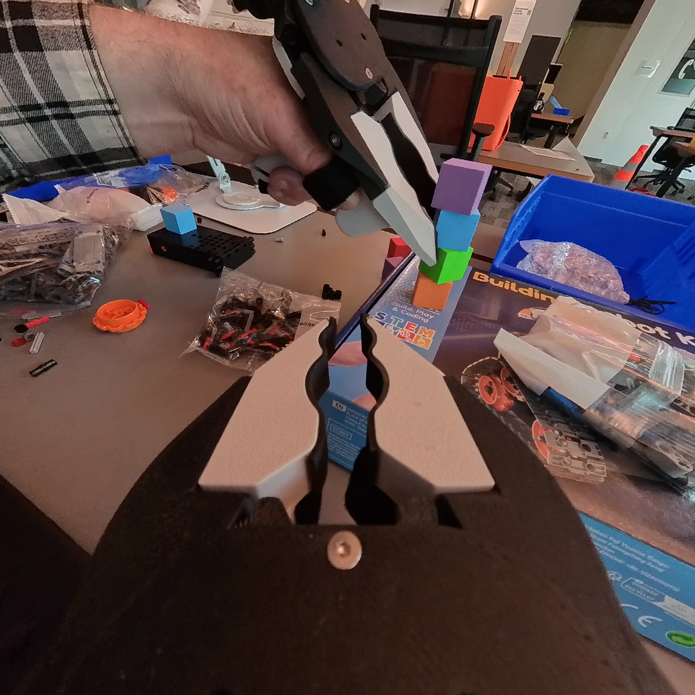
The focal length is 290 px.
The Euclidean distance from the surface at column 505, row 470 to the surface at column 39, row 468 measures 0.25 m.
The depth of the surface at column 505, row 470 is 0.07 m.
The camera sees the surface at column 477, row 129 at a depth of 1.29 m.
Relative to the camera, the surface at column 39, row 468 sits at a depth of 0.18 m.
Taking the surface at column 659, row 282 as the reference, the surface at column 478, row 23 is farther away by 0.53 m.
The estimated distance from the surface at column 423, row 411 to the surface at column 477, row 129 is 1.64 m.
